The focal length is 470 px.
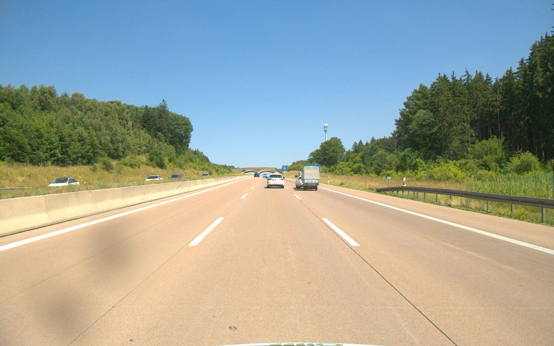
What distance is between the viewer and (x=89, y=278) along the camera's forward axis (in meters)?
6.62

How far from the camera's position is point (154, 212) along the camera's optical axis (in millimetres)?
17260

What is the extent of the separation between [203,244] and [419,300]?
205 inches

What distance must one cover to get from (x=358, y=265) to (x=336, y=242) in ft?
8.00

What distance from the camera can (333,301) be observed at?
5592 mm

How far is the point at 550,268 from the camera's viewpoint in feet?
24.6

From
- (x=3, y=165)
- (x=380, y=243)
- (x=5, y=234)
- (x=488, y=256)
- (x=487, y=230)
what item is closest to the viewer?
(x=488, y=256)

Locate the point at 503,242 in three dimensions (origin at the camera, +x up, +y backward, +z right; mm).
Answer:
(-1534, -10339, 4921)

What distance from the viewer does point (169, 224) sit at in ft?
44.2

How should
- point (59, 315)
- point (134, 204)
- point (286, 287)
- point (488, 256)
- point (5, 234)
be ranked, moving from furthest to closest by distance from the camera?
point (134, 204)
point (5, 234)
point (488, 256)
point (286, 287)
point (59, 315)

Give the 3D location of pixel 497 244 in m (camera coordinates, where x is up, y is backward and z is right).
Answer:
(-1.53, -10.10, 4.68)

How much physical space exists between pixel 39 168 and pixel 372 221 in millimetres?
67189

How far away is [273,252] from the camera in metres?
8.81

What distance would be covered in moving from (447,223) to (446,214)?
3245mm

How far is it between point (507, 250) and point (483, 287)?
346 cm

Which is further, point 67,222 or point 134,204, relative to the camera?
point 134,204

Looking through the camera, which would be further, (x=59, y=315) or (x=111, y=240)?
(x=111, y=240)

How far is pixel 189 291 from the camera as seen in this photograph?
235 inches

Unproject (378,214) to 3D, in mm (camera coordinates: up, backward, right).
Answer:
(-1556, -17018, 3548)

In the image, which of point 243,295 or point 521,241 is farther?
point 521,241

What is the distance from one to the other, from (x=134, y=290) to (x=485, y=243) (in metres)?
7.60

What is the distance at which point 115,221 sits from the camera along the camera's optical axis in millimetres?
14168

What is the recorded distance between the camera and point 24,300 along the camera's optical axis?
551 cm
